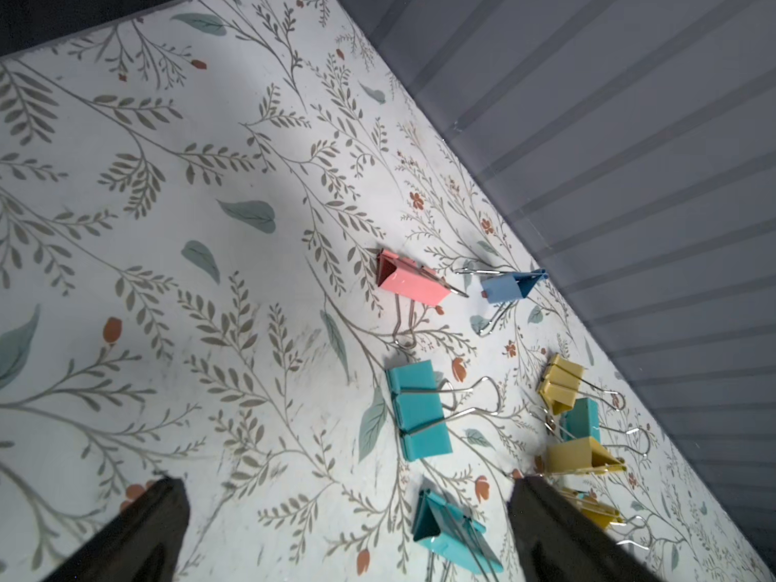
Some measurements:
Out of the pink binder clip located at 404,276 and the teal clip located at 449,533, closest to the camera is the teal clip.
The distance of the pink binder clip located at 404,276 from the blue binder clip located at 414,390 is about 6.6 centimeters.
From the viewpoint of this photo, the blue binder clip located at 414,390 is 20.4 centimeters away.
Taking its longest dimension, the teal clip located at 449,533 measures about 5.5 centimeters.
